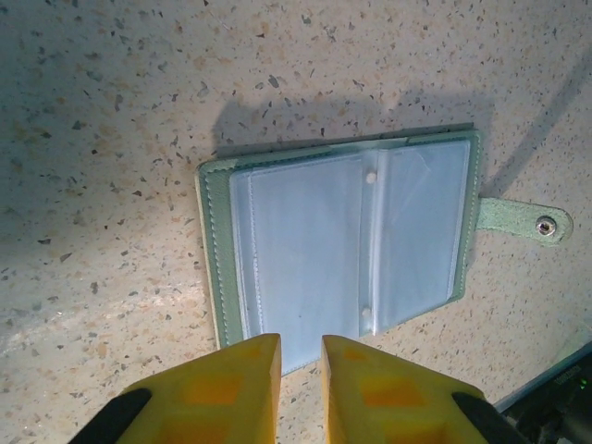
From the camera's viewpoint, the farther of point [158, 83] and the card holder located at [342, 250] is the card holder located at [342, 250].
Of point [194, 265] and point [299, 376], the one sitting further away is point [299, 376].
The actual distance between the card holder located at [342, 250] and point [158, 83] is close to 99mm.
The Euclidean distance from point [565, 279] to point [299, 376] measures 274mm.
